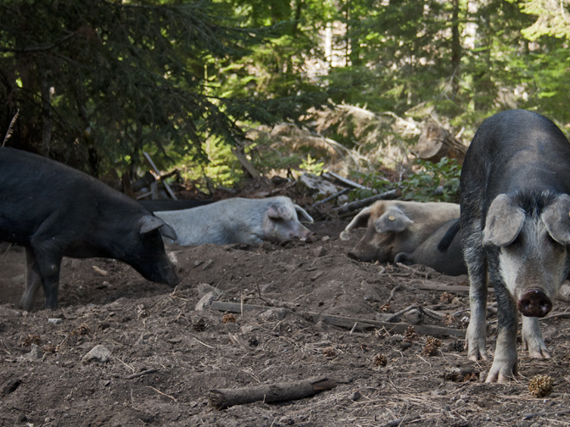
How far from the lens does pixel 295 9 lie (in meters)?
18.0

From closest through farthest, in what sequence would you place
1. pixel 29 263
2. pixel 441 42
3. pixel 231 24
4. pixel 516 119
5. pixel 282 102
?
pixel 516 119, pixel 29 263, pixel 282 102, pixel 231 24, pixel 441 42

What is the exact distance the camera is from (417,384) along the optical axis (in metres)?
3.02

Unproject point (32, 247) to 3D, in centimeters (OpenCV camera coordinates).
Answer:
(-227, 31, 556)

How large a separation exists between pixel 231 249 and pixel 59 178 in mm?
2225

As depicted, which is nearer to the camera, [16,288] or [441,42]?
[16,288]

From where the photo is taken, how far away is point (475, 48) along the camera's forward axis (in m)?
17.2

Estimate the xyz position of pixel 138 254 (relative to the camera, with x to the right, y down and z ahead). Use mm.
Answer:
(-1424, 401, 5989)

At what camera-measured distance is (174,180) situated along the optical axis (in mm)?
12143

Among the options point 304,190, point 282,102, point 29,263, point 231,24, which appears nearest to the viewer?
point 29,263

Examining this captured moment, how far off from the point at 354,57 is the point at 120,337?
56.3ft

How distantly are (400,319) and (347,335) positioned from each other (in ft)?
1.61

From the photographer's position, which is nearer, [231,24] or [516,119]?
[516,119]

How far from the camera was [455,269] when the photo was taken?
590cm

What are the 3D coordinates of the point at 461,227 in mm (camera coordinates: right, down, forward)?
(1177, 94, 4046)

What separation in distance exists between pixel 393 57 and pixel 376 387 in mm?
15332

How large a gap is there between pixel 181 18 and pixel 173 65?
1258mm

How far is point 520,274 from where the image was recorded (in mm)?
2676

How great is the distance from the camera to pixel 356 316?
4.26m

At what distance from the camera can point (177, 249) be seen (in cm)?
802

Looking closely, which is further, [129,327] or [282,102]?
[282,102]

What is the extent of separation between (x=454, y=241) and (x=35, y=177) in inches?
159

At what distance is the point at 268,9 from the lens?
640 inches
